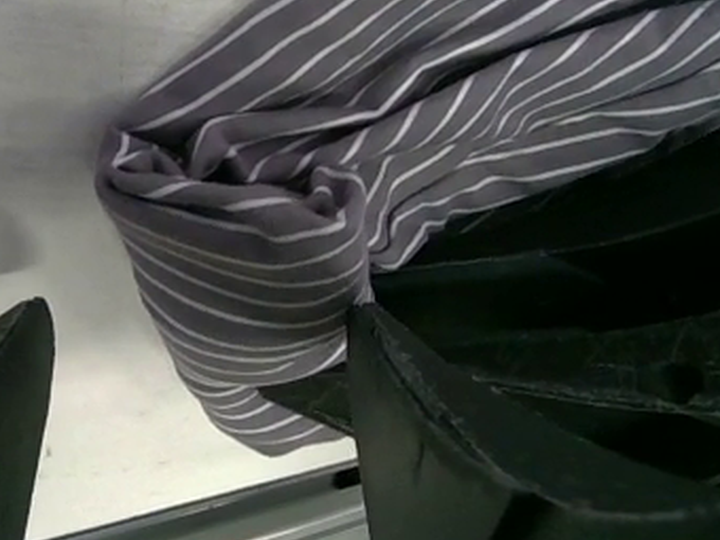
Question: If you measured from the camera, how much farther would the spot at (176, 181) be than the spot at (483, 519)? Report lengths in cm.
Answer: The depth gap between the spot at (483, 519) and the farther spot at (176, 181) is 6.5 centimeters.

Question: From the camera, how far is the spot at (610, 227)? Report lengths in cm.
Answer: The spot at (610, 227) has a depth from the camera of 19.4 centimeters.

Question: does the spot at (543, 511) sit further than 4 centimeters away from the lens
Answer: Yes.

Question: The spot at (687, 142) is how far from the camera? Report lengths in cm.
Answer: Looking through the camera, the spot at (687, 142) is about 20.1 centimeters away.

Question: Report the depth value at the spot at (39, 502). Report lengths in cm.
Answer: The depth at the spot at (39, 502) is 21.2 centimeters.

